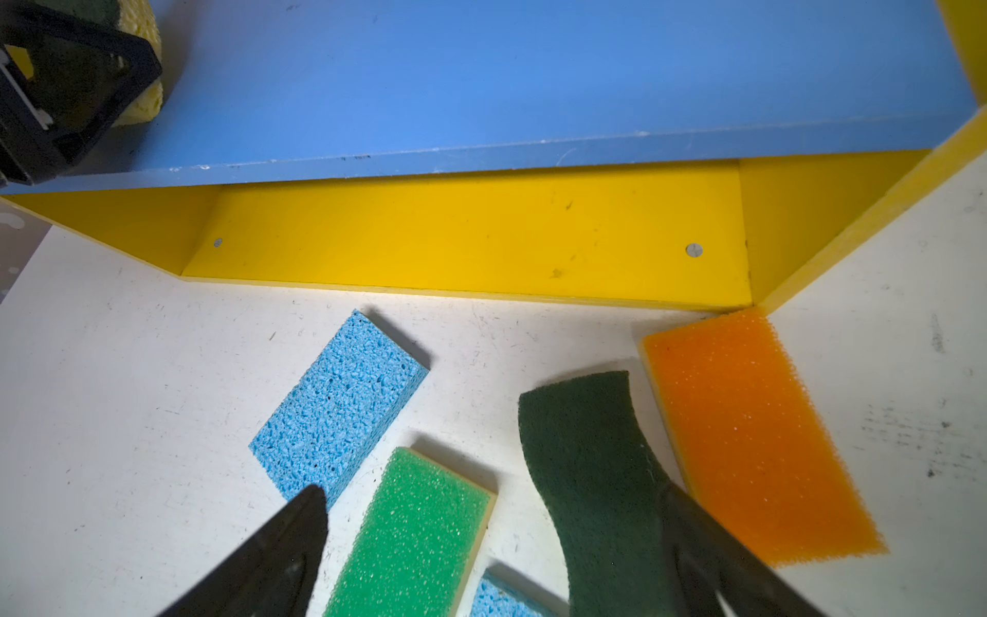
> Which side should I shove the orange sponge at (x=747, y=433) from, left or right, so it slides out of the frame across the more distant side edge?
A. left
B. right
B.
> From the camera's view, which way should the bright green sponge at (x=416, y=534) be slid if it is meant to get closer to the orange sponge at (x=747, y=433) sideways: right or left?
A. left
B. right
B.
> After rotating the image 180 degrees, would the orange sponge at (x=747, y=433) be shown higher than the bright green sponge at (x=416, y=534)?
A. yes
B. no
B.
